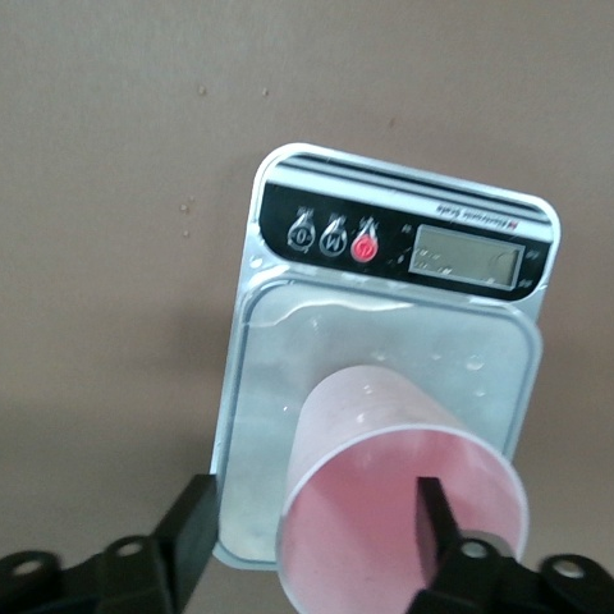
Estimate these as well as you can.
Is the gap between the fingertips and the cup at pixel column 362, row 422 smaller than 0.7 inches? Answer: Nope
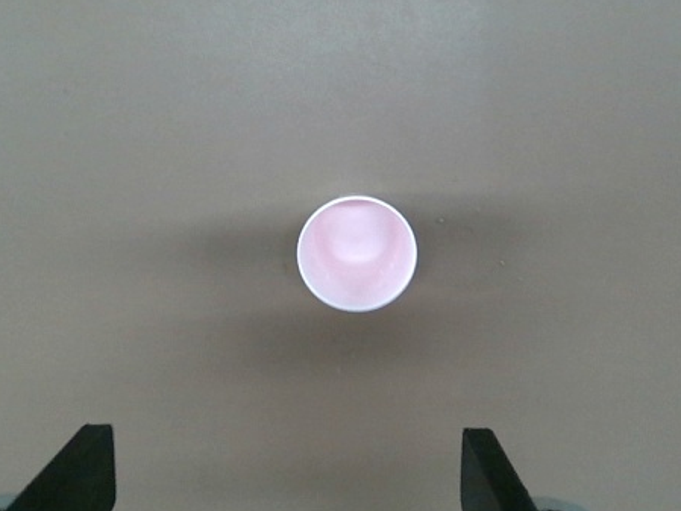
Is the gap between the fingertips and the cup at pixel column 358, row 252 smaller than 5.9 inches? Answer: Nope
